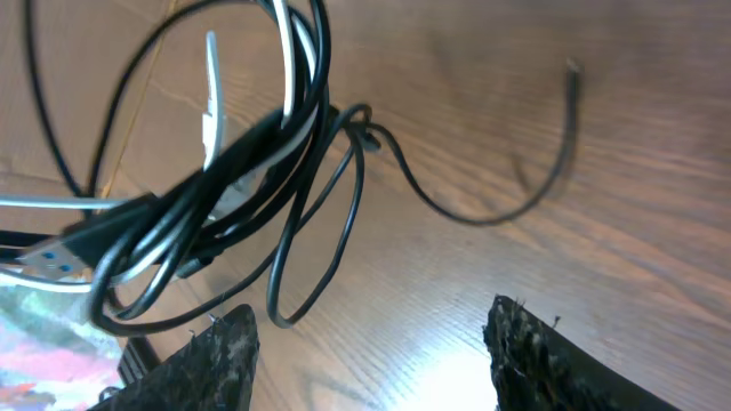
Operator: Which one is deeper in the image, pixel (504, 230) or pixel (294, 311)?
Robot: pixel (294, 311)
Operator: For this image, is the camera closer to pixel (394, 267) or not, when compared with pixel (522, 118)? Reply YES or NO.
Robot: NO
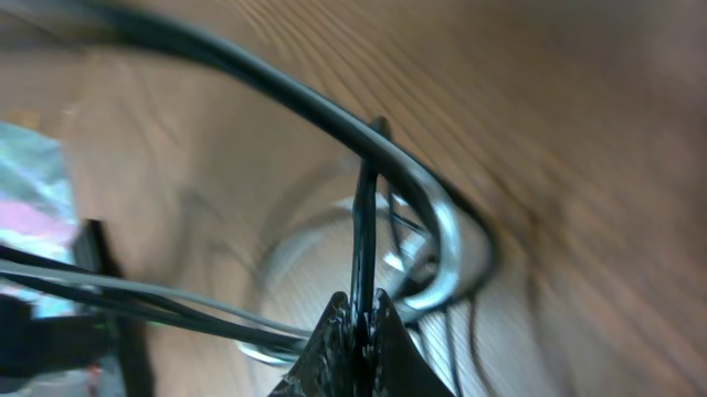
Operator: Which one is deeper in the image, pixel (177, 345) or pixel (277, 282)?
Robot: pixel (177, 345)
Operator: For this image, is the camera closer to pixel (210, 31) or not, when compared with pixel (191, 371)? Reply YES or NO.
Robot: NO
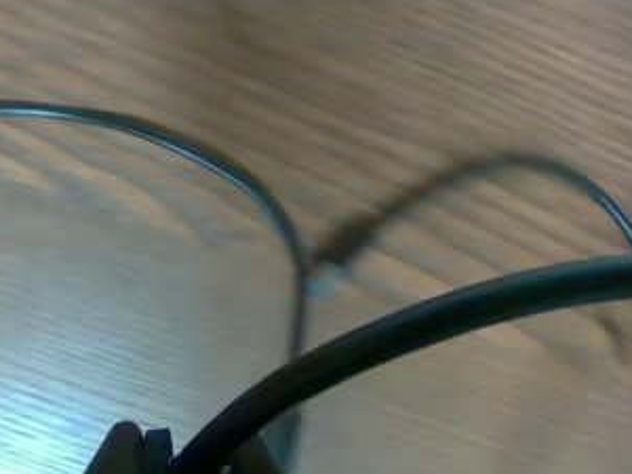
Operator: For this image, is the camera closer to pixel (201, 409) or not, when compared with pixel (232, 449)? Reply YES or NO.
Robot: NO
